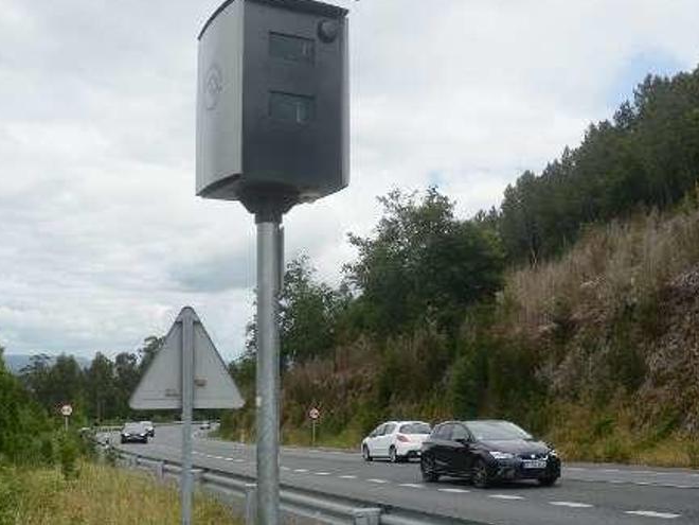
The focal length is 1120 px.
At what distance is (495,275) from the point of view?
2124 inches

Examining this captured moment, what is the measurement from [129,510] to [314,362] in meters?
65.0

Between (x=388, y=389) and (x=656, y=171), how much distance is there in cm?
1922

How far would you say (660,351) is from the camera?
1433 inches

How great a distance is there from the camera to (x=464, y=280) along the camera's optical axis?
177 ft

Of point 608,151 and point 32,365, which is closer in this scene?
point 32,365

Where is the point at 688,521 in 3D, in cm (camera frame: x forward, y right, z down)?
(1472, 442, 337)

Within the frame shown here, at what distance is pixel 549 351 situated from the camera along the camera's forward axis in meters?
42.4

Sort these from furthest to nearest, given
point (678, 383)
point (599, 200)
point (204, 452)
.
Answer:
point (599, 200)
point (204, 452)
point (678, 383)

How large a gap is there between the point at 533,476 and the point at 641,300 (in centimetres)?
1825

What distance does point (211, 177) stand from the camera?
7915mm

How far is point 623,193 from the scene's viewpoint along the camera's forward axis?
67.2 meters

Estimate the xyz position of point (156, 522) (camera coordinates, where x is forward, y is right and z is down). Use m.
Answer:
(12.61, -2.18, 2.93)

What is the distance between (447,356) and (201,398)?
43350mm

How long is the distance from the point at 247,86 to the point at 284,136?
1.37ft

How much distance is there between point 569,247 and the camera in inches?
2479

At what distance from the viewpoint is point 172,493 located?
54.9 ft

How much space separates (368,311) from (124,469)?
40.8 meters

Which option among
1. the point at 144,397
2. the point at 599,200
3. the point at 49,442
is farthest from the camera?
the point at 599,200

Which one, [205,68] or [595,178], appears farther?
[595,178]

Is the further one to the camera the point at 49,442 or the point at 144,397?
the point at 49,442

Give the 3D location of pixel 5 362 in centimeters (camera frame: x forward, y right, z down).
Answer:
(3301, -1017, 295)

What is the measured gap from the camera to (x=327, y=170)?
7.71 m
